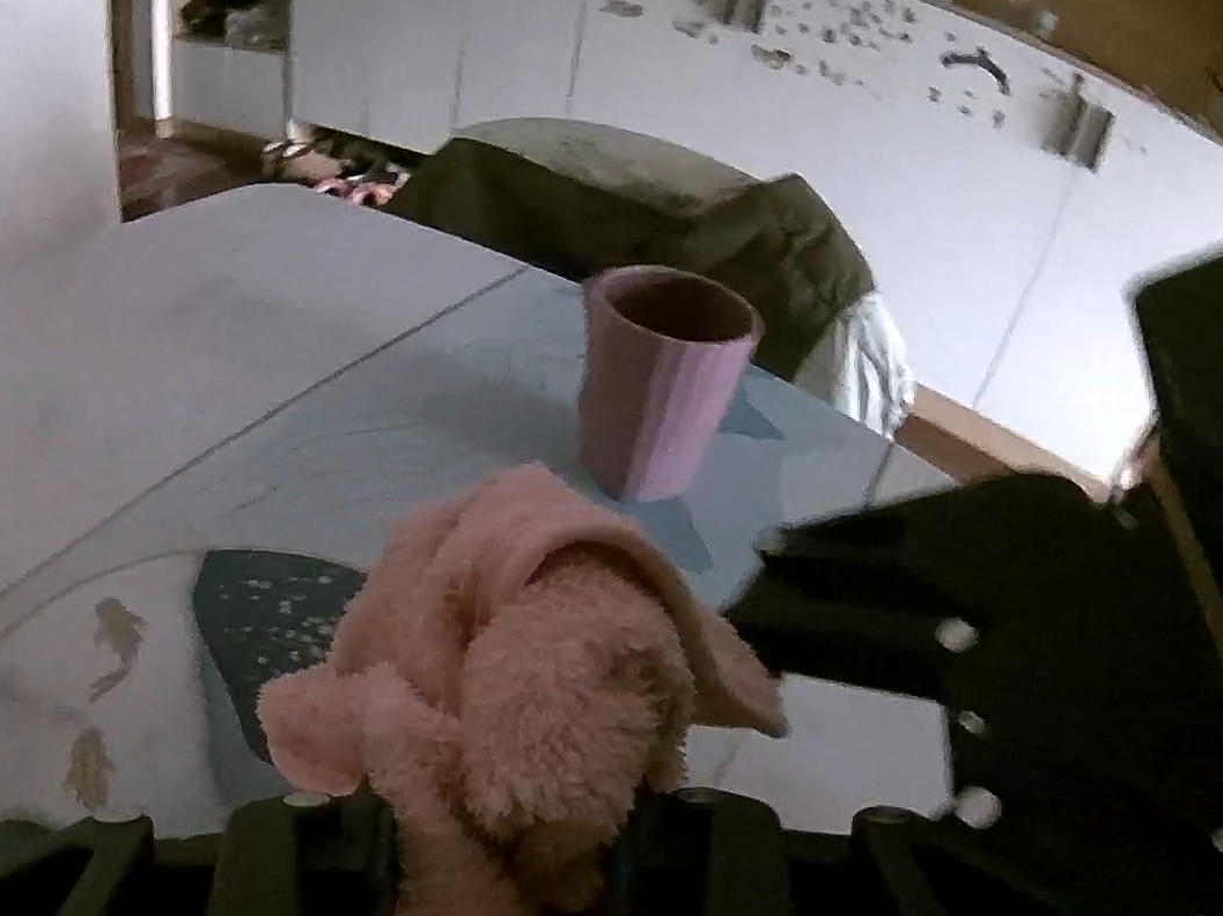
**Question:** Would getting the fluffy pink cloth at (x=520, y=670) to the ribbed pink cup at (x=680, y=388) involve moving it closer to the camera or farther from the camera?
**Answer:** farther

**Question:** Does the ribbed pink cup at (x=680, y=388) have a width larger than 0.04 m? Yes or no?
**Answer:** yes

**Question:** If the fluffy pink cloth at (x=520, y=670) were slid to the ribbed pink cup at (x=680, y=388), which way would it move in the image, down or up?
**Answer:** up

